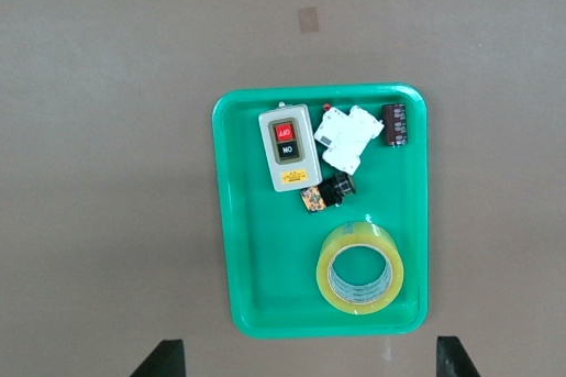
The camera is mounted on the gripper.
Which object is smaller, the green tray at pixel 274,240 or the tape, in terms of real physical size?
tape
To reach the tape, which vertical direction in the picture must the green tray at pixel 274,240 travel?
down
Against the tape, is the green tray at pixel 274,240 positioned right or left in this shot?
left
